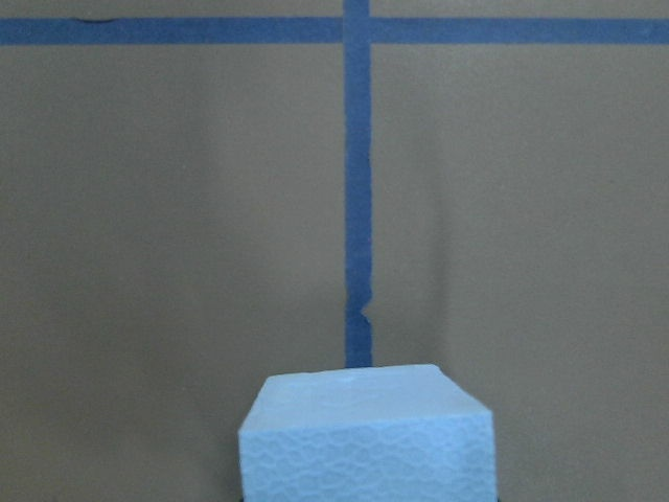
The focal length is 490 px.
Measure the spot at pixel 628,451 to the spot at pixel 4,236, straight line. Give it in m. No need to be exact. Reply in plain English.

Measured point to point, the spot at pixel 628,451 and the spot at pixel 4,236 are 0.23 meters apart.

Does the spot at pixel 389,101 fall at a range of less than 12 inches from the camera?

yes

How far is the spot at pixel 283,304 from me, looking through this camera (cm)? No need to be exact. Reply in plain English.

Measured from the camera, the spot at pixel 283,304 is 17 centimeters away.

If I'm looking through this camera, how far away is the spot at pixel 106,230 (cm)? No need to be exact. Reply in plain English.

Relative to the camera, the spot at pixel 106,230 sits at a depth of 17 centimeters.

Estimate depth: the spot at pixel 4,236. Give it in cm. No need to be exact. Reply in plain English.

Looking through the camera, the spot at pixel 4,236 is about 17 centimeters away.

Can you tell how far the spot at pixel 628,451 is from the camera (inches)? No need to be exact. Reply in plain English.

Measured from the camera, the spot at pixel 628,451 is 7 inches away.

